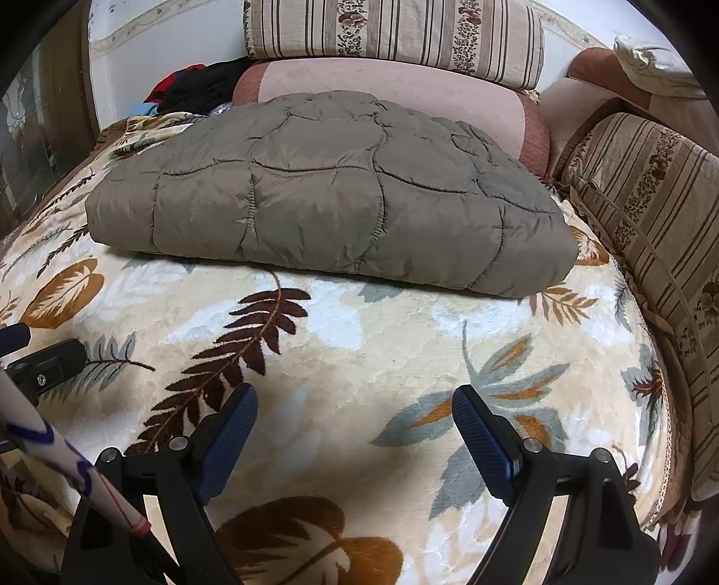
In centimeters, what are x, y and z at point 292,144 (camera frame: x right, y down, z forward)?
(-5.1, -13.5, 19.1)

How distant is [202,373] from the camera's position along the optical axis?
174 millimetres

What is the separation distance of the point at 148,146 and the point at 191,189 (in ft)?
1.84

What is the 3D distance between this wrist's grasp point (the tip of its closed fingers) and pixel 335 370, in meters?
0.06

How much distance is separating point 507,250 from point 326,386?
17.8cm

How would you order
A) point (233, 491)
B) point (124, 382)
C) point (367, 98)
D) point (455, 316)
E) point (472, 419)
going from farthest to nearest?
point (367, 98) > point (455, 316) > point (124, 382) > point (233, 491) > point (472, 419)

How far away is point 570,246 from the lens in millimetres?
193

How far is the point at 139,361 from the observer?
0.17 metres

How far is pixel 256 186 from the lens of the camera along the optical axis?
0.18 meters

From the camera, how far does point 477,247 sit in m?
0.20

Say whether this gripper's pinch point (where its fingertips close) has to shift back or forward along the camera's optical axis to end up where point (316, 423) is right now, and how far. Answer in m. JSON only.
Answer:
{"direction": "forward", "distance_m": 0.035}

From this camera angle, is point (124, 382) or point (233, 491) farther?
point (124, 382)

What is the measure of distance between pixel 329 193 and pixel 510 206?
151mm

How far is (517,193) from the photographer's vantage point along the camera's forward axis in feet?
0.68

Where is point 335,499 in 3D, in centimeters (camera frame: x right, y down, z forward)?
(-1.2, 11.1, 13.5)

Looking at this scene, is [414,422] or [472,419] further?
[414,422]

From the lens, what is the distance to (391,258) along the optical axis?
20.8 centimetres

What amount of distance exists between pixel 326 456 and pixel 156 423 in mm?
121

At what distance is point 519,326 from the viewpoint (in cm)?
22.9

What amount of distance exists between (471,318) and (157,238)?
298 millimetres

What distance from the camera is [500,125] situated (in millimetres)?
467

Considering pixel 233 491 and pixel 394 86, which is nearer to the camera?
pixel 233 491

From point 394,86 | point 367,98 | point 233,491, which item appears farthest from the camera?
point 394,86

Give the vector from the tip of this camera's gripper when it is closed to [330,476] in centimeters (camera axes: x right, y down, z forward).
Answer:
(-1.6, 6.2, 1.4)

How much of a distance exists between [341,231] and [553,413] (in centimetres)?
22.1

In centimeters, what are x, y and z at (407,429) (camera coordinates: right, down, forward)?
(3.4, 7.7, 16.7)

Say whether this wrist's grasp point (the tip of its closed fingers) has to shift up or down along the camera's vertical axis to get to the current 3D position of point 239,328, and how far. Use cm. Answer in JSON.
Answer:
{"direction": "up", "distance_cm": 2.3}
